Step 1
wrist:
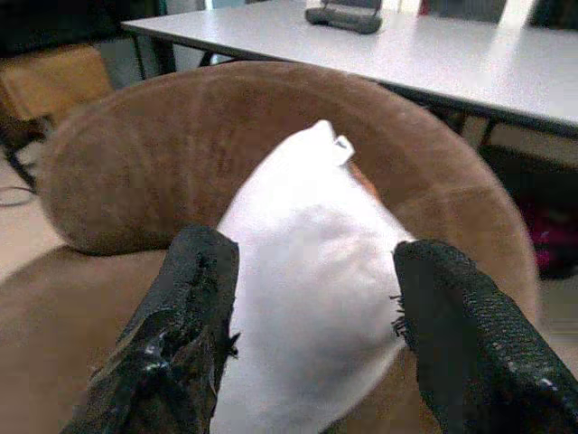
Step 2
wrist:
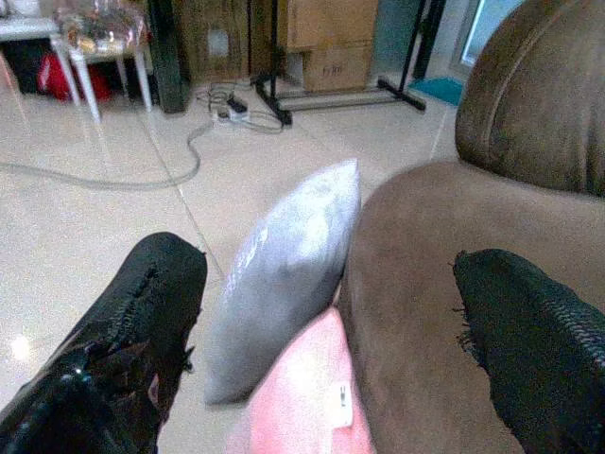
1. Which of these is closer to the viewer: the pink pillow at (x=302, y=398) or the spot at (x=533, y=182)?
The nearer one is the pink pillow at (x=302, y=398).
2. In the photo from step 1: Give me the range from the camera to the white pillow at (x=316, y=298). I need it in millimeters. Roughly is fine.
Its depth is about 224 mm.
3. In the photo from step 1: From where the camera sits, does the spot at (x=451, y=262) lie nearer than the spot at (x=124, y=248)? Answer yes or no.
yes
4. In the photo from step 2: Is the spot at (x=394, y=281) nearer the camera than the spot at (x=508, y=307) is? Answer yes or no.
no
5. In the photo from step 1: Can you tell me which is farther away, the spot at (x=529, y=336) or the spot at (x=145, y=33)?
I think the spot at (x=145, y=33).
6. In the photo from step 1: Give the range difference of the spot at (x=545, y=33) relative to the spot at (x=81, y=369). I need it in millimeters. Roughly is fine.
Roughly 368 mm farther from the camera.
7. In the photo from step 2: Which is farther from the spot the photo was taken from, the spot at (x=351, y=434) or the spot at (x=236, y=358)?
The spot at (x=236, y=358) is further.
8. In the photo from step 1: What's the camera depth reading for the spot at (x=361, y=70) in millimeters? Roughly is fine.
Roughly 640 mm from the viewpoint.
